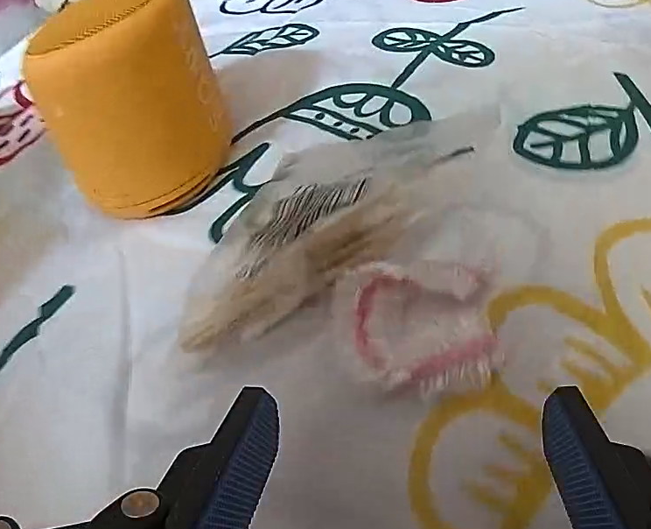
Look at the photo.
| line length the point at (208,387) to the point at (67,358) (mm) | 61 |
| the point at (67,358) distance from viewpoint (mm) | 176 |
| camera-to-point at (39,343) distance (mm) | 183 |
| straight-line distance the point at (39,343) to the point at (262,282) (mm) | 101 |
